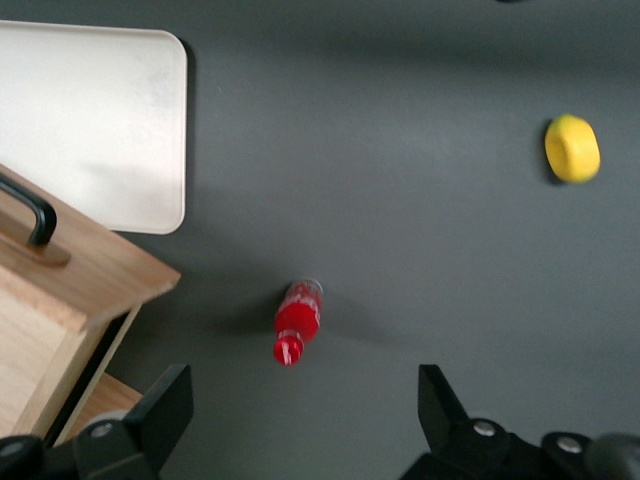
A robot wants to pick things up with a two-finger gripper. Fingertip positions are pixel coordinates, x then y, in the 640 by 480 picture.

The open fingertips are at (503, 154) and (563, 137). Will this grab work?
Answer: No

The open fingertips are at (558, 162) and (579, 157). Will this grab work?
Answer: No

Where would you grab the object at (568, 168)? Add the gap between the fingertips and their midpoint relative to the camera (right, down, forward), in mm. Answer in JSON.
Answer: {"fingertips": [[571, 185], [579, 115]], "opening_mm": 90, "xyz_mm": [330, -118, 502]}

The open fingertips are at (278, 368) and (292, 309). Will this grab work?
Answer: Yes

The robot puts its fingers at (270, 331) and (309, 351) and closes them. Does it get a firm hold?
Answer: Yes

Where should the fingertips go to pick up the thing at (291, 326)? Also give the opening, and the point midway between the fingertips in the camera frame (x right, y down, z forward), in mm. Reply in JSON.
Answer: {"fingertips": [[270, 326], [315, 339]], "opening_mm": 51, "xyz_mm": [-34, 101, 421]}

